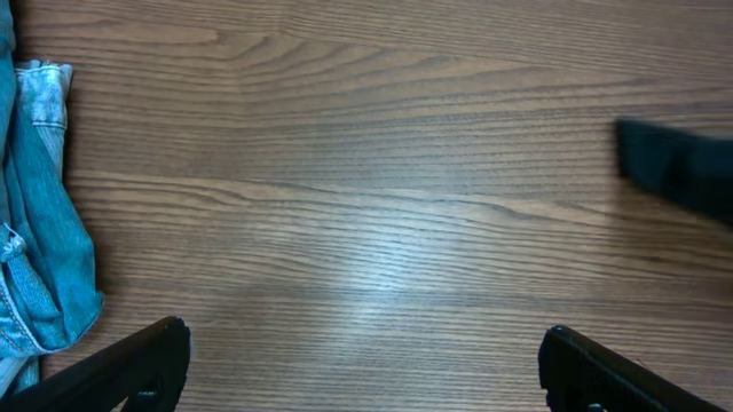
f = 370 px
Question: Checking: how far is pixel (x=679, y=110) from my camera right now?
A. 17.0 cm
B. 32.3 cm
Answer: B

Question: Need the closer of pixel (x=167, y=205) and pixel (x=577, y=81) to the camera.
A. pixel (x=577, y=81)
B. pixel (x=167, y=205)
Answer: B

Question: Given the black garment at (x=676, y=172) and the jeans at (x=34, y=229), return the one closer to the camera.
A. the black garment
B. the jeans
Answer: B

